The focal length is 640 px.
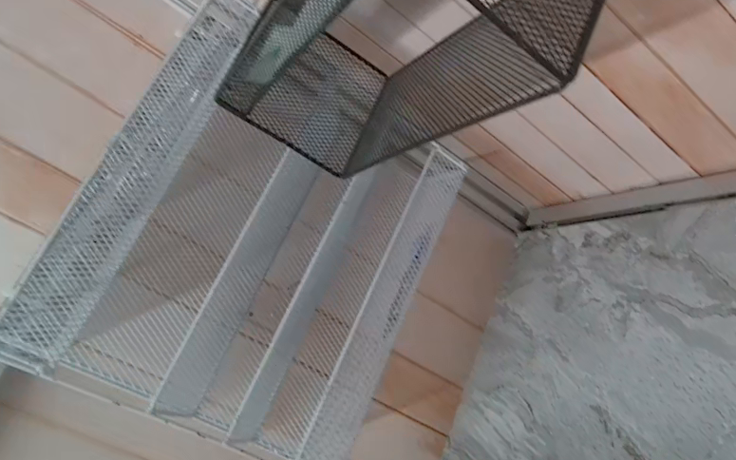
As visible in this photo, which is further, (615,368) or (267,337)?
(267,337)

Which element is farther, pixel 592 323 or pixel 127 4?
pixel 127 4

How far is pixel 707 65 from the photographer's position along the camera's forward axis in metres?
0.46

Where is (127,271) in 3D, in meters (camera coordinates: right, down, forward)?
(-0.210, 0.032, 0.628)

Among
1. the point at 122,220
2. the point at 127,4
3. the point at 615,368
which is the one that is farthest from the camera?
the point at 127,4

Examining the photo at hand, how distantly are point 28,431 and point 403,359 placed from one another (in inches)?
14.26

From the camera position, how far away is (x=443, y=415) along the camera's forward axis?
79.8 centimetres

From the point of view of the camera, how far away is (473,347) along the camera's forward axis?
812 millimetres

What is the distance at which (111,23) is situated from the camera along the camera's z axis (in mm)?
692

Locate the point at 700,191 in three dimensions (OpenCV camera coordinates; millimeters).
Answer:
(308, -33, 544)

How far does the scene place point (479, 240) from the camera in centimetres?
81.1

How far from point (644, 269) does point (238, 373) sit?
15.25 inches

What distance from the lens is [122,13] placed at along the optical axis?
0.70m

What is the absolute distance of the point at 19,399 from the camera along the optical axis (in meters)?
0.64

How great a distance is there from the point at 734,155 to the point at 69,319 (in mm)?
573

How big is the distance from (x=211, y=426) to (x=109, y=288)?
0.14 metres

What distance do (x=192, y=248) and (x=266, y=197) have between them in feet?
0.29

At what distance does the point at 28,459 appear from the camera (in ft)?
2.11

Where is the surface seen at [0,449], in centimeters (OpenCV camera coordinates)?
(-31.1, 17.5, 63.8)

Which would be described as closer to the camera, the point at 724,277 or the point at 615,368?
the point at 724,277

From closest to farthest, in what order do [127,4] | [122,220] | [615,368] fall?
[615,368] → [122,220] → [127,4]

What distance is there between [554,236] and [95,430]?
1.639 feet

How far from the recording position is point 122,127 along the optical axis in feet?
1.89
